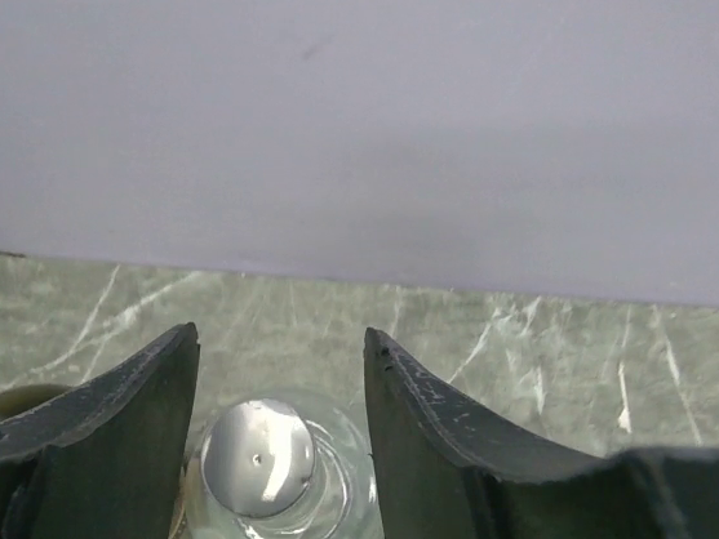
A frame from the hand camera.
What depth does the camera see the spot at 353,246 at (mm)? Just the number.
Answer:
404
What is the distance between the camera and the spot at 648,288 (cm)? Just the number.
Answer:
43.0
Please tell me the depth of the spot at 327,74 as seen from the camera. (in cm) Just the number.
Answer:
26.3
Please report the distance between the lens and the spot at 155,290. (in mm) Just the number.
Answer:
427
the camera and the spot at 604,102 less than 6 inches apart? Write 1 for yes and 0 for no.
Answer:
0
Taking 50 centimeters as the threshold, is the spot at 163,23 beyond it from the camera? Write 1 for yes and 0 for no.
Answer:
0
